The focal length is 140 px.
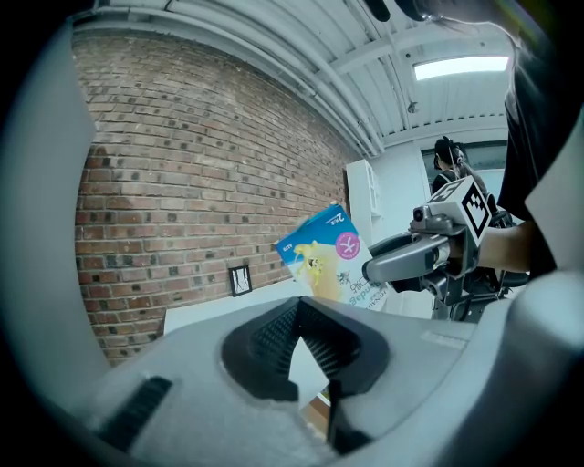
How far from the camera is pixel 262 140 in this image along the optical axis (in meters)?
0.824

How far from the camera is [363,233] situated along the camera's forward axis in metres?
1.524

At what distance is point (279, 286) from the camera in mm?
796

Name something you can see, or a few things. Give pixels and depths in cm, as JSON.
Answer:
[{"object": "box", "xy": [322, 259], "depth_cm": 13.5}]

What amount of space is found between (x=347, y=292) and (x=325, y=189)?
1328 millimetres

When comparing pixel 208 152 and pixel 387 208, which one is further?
pixel 387 208

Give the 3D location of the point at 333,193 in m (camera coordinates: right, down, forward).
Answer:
(0.415, -0.414, 1.461)

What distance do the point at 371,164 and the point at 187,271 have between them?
10.074 feet

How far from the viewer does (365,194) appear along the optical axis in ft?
4.872

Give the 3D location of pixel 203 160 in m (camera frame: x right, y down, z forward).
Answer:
(-0.469, -0.360, 0.572)

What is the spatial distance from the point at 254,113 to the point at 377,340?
118.2 cm

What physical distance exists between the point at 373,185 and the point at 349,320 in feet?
6.355

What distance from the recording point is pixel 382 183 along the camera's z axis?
2.212 metres

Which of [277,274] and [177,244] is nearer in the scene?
[177,244]

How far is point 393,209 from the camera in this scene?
209.6 centimetres

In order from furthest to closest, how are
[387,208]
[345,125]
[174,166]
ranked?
[387,208], [345,125], [174,166]

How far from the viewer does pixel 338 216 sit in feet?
0.474

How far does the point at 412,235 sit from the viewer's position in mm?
162
